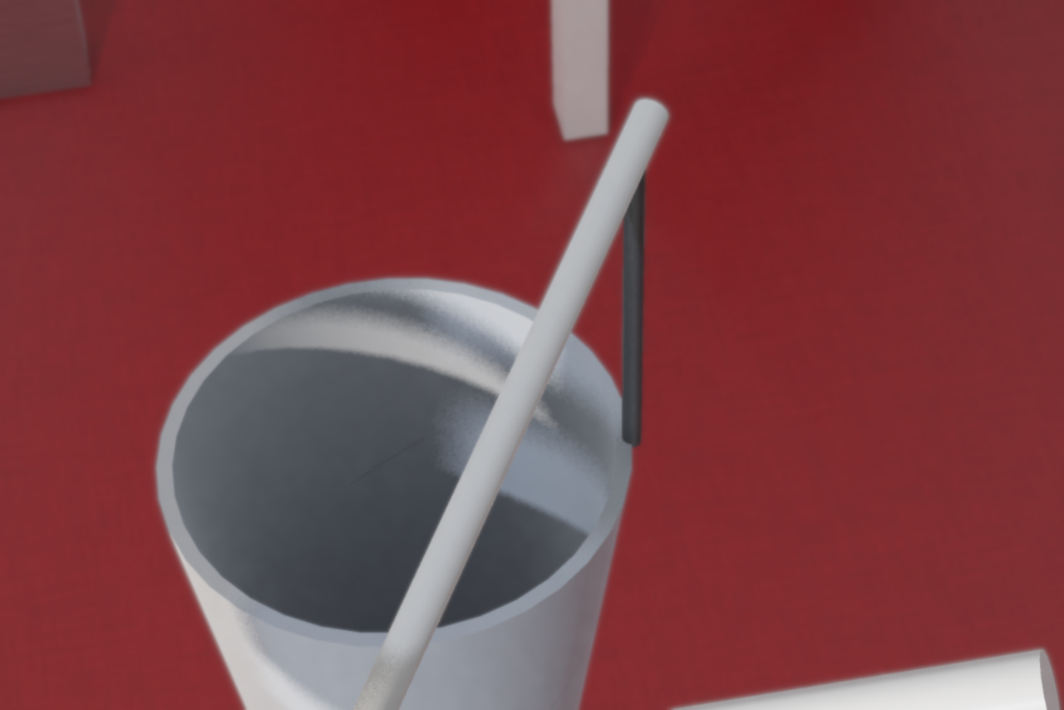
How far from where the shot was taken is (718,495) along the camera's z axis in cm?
197.8

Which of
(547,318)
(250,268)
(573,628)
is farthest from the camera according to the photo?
(250,268)

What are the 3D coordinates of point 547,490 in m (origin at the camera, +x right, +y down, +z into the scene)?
(0.003, 0.028, 0.543)

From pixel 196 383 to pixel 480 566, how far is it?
0.091 m

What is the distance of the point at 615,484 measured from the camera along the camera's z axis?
49.2cm

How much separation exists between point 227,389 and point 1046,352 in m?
1.613

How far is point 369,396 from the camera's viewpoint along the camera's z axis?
54.3 centimetres

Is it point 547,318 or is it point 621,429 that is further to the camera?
point 621,429

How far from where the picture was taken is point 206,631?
1.906 metres

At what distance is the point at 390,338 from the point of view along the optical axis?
0.534 meters

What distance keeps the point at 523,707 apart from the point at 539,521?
0.056 m

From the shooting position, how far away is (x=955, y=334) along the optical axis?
2080 mm

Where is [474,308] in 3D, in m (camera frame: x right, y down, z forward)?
(-0.011, -0.009, 0.525)

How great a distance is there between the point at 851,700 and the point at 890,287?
185.7 cm

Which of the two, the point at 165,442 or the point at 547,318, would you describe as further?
the point at 165,442

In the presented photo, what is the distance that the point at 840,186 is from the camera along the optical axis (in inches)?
86.24

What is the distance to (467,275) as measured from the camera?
6.997ft

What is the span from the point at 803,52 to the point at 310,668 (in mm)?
1867

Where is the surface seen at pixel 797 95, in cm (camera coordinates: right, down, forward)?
(22.7, -22.2, 226.5)

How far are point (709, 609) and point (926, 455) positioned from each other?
8.68 inches

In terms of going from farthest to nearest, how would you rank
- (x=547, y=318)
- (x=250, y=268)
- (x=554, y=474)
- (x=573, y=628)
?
(x=250, y=268) > (x=554, y=474) > (x=573, y=628) > (x=547, y=318)

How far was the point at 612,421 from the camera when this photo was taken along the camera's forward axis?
502 mm
